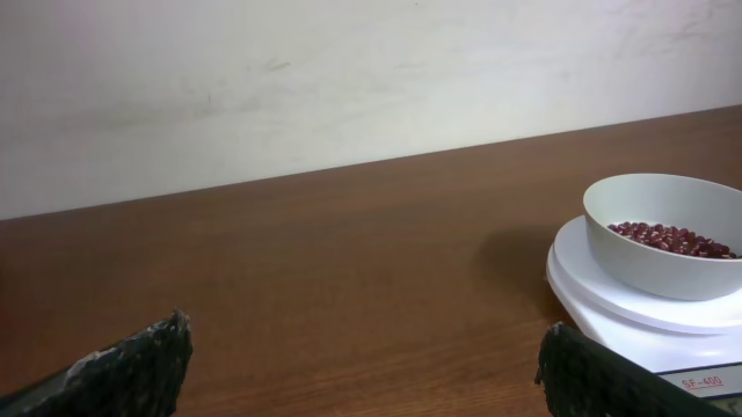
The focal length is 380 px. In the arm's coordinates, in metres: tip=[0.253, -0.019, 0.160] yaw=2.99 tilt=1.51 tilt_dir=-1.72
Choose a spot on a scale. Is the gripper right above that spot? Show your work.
Scale: pixel (676, 336)
Spot straight below the gripper: below the picture
Error right in the picture ≈ 0.191 m
Error up in the picture ≈ 0.111 m
Picture right, in the arm's axes = (cos(yaw), sin(yaw)) = (cos(2.99), sin(2.99)) = (-0.989, 0.151)
Picture up, in the arm's axes = (-sin(yaw), cos(yaw)) = (-0.151, -0.989)
Move = error right · picture right + error up · picture up = 0.191 · (-0.989, 0.151) + 0.111 · (-0.151, -0.989) = (-0.206, -0.081) m
Goal = tip + move = (0.253, -0.019) + (-0.206, -0.081) = (0.047, -0.100) m
Distance to move = √((-0.206)² + (-0.081)²) = 0.221 m
Lined up (within 0.02 m)? 0.221 ≥ 0.02, so no
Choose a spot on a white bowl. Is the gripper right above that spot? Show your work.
White bowl: pixel (681, 202)
Spot straight below the gripper: below the picture
Error right in the picture ≈ 0.248 m
Error up in the picture ≈ 0.208 m
Picture right, in the arm's axes = (cos(yaw), sin(yaw)) = (cos(2.99), sin(2.99)) = (-0.989, 0.151)
Picture up, in the arm's axes = (-sin(yaw), cos(yaw)) = (-0.151, -0.989)
Move = error right · picture right + error up · picture up = 0.248 · (-0.989, 0.151) + 0.208 · (-0.151, -0.989) = (-0.277, -0.168) m
Goal = tip + move = (0.253, -0.019) + (-0.277, -0.168) = (-0.024, -0.187) m
Distance to move = √((-0.277)² + (-0.168)²) = 0.324 m
Lined up (within 0.02 m)? 0.324 ≥ 0.02, so no
